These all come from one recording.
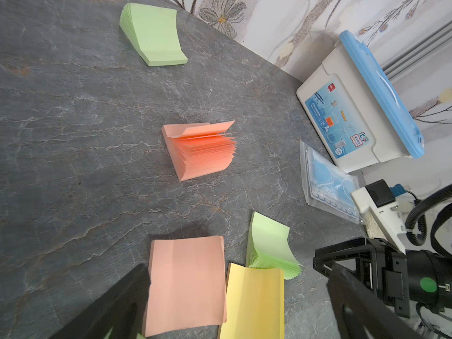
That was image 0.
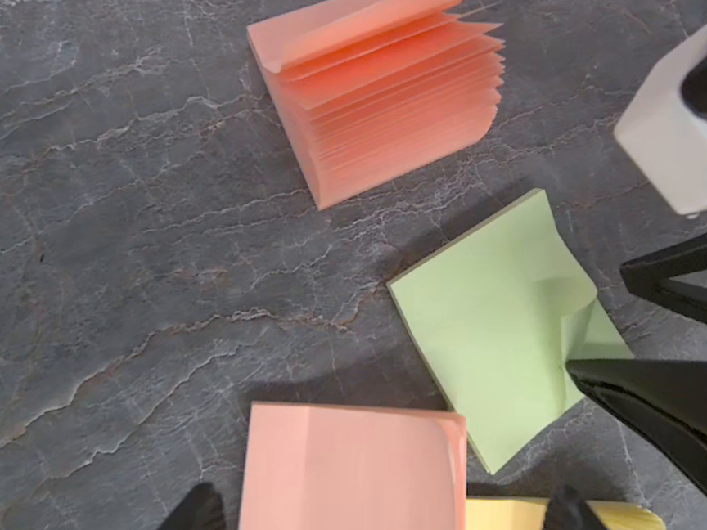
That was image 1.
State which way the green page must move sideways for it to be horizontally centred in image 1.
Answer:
left
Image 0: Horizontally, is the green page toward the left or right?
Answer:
left
